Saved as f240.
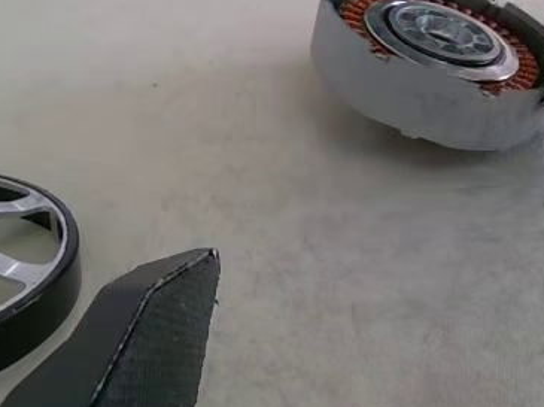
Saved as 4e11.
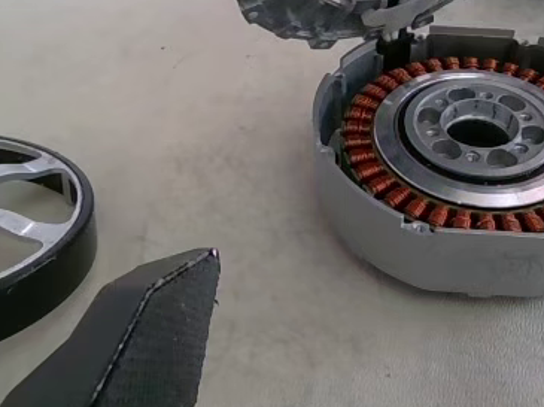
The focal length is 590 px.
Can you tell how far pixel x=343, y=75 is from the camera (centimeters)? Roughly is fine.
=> 14 cm
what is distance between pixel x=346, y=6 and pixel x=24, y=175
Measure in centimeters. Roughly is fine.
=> 8 cm
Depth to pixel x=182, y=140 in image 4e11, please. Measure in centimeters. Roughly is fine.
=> 17 cm
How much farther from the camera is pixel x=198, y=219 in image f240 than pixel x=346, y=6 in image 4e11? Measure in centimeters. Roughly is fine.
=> 3 cm
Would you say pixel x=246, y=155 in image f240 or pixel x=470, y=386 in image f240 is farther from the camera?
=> pixel x=246, y=155 in image f240
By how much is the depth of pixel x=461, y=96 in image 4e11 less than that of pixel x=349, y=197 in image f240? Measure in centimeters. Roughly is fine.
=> 2 cm
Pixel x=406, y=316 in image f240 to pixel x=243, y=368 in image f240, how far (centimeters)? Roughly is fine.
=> 4 cm
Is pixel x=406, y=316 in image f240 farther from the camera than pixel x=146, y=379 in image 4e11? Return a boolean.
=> true
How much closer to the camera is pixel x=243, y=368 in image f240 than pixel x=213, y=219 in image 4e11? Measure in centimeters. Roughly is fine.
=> 2 cm
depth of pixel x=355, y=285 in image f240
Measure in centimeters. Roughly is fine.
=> 14 cm
